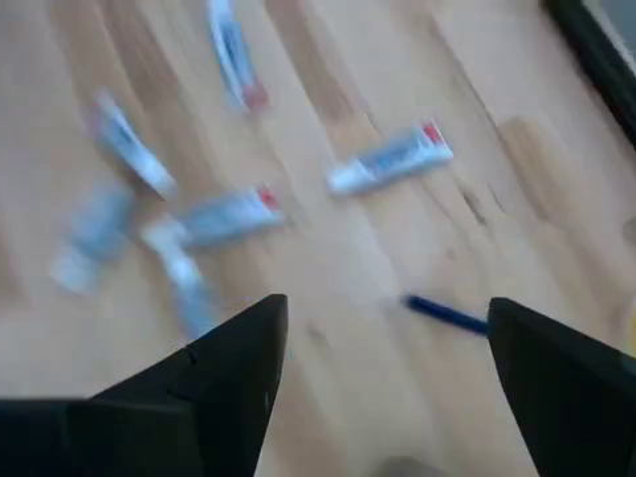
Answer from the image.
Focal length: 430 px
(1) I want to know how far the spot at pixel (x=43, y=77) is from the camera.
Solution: 15.0 inches.
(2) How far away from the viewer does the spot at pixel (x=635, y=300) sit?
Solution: 12.1 inches.
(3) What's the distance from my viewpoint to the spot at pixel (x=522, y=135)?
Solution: 13.5 inches.
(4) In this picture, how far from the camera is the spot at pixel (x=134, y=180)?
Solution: 14.0 inches.
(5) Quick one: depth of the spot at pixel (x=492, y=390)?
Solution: 11.9 inches.
